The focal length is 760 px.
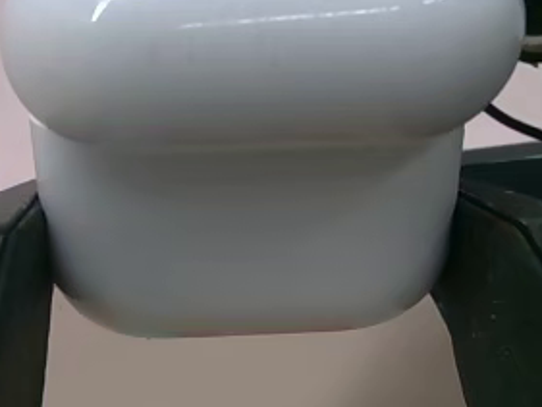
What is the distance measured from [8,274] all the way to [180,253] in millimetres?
23

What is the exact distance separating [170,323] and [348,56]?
0.042 m

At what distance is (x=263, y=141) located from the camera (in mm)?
78

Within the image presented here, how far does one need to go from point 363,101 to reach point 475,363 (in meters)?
0.034

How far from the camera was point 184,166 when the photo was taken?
0.083 metres

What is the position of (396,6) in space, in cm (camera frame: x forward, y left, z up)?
(7.1, -1.1, 1.8)

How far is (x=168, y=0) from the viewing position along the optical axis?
7.0cm

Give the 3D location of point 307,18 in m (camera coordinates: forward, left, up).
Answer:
(0.071, -0.003, 0.017)

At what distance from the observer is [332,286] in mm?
94

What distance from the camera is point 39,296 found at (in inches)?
3.44

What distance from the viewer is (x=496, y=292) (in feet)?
0.277

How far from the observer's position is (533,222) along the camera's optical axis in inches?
3.21

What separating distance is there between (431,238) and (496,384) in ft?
0.059

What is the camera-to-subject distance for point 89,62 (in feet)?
0.227

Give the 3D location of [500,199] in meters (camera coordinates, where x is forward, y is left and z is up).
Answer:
(0.089, -0.025, 0.001)

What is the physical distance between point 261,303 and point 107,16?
0.137 ft

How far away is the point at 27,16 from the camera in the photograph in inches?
2.73
